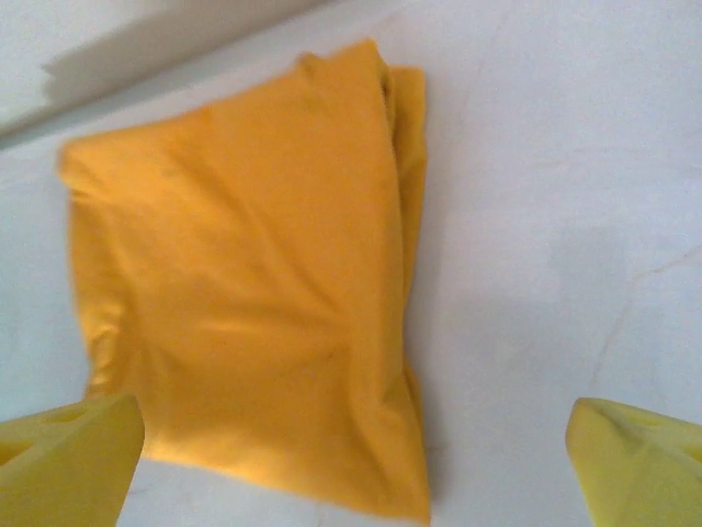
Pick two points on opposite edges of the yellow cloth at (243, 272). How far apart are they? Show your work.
Physical size: about 19.2 cm
Endpoints: (242, 95), (246, 479)
Size in the image = sqrt((246 - 242)^2 + (479 - 95)^2) = 384 px
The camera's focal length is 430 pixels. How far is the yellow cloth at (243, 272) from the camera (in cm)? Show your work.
Distance from the camera = focal length * physical size / size in the image = 430 * 19.2 / 384 = 21.5 cm
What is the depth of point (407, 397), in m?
0.194
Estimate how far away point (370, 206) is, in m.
0.176
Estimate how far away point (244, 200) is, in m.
0.228
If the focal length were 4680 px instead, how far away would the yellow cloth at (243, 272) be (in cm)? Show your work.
Distance from the camera = focal length * physical size / size in the image = 4680 * 19.2 / 384 = 234.0 cm
